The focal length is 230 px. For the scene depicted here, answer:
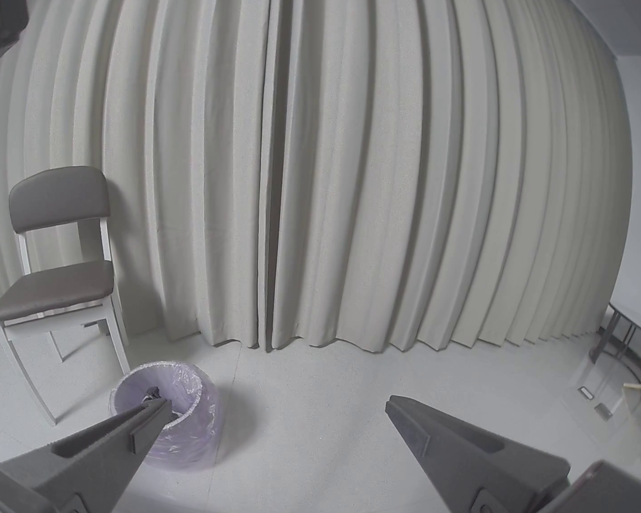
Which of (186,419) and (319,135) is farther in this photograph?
(319,135)

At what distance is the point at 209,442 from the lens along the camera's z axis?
0.396 m

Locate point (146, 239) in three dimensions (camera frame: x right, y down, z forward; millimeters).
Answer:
(-733, -94, 828)

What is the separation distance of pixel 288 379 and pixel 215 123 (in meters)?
0.973

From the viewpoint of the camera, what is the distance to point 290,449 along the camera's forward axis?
532 mm

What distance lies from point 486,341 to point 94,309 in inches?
69.43

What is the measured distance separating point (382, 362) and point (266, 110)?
1.080 metres

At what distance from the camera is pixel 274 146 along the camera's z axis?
757 millimetres

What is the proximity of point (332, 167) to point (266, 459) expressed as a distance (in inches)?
37.27

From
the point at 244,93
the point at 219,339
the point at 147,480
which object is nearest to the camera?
the point at 147,480

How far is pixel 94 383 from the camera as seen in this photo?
524 millimetres

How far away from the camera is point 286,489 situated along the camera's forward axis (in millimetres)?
414

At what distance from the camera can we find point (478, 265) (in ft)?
3.314

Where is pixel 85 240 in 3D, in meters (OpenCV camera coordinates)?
(-0.988, -0.103, 0.692)

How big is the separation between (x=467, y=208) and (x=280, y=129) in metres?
0.791

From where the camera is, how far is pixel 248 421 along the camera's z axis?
0.598 metres

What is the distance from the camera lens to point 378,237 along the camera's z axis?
90.7 centimetres

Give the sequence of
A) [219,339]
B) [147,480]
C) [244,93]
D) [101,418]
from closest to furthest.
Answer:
[147,480], [101,418], [244,93], [219,339]

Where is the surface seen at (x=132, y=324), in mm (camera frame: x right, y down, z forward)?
(-868, 302, 830)

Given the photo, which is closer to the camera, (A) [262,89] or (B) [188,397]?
(B) [188,397]

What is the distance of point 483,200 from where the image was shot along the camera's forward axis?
890 mm

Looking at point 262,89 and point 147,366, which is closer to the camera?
point 147,366

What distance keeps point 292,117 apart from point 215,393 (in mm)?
851
